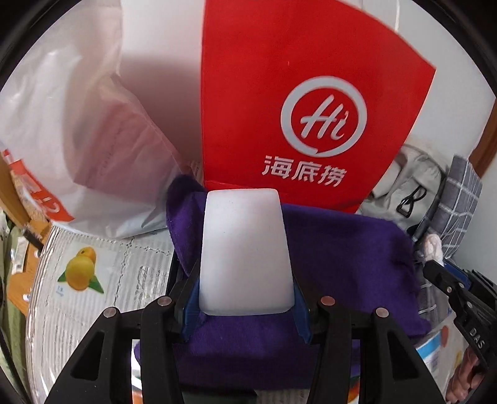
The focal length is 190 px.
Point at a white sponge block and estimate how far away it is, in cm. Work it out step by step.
Pixel: (245, 252)
Edge pixels: (201, 253), (288, 251)
Apparent size = √((288 - 201)² + (253 - 251)²) = 87 px
Physical size ≈ 4.8 cm
Distance = focal length · physical size / apparent size = 190 · 4.8 / 87 = 10.5 cm
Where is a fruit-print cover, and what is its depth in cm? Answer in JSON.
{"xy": [87, 280], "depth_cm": 17.1}
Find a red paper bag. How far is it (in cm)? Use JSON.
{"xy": [295, 103], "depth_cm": 13.6}
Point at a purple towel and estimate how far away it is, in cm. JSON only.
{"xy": [348, 258], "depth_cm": 23.9}
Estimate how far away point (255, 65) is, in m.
0.113
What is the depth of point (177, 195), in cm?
21.6
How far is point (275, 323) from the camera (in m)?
0.181
